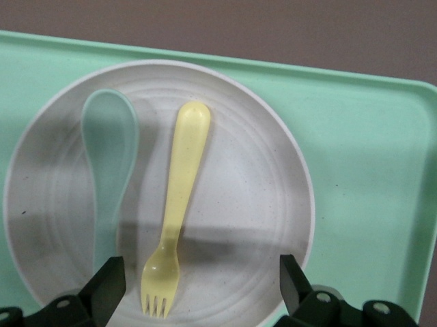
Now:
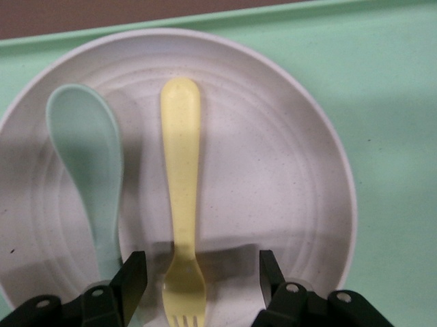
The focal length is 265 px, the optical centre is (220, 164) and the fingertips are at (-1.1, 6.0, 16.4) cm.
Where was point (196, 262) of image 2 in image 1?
[176, 255]
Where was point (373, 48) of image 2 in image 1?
[355, 114]
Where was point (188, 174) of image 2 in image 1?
[186, 181]
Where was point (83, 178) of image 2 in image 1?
[99, 165]
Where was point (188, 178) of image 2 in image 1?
[185, 184]
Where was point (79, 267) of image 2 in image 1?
[76, 237]
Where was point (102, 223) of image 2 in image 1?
[107, 206]
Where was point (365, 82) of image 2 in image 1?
[343, 139]
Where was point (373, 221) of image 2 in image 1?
[326, 251]
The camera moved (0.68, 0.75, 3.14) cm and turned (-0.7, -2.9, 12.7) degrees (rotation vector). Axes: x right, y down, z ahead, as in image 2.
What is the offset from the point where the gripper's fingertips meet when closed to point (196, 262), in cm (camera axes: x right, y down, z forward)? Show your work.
In image 1: (176, 255)
Lens distortion: small
Corrected for the turn = (176, 255) rotated by (0.7, 2.9, -12.7) degrees = (210, 257)
Parallax in x = 210 - 196 = 14 px
Pixels from centre = 210 - 220 = -10 px
Depth = (focal length · move right - pixels from centre · move ahead) / parallax = (265 · 0.68 - (-10) · 3.14) / 14 = (180.2 - (-31.4)) / 14 = 211.6 / 14 = 15.1 cm
Right of the camera = (x - centre x) · depth / focal length = (196 - 220) · 15.1 / 265 = -1.4 cm
Down from the camera = (y - centre y) · depth / focal length = (262 - 164) · 15.1 / 265 = 5.6 cm
From the fingertips = (right, down, depth) - fingertips = (-1.4, 5.6, 15.1) - (-1.1, 6.0, 16.4) = (-0.3, -0.4, -1.3) cm
Is that point where the fingertips would close? yes
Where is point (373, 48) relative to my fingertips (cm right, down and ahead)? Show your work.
In image 1: (355, 114)
Lens distortion: small
Corrected for the turn = (355, 114) rotated by (0.7, 2.9, -12.7) degrees = (357, 78)
Parallax in y = 78 - 48 = 30 px
Pixels from centre = 78 - 164 = -86 px
Depth = (focal length · move down - pixels from centre · move ahead) / parallax = (265 · 0.75 - (-86) · 3.14) / 30 = (198.75 - (-270.04)) / 30 = 468.79 / 30 = 15.6 cm
Right of the camera ≈ 9.2 cm
Down from the camera ≈ -6.9 cm
From the fingertips = (right, down, depth) - fingertips = (9.2, -6.9, 15.6) - (-1.1, 6.0, 16.4) = (10.3, -12.9, -0.8) cm
Is that point where the fingertips would close? no
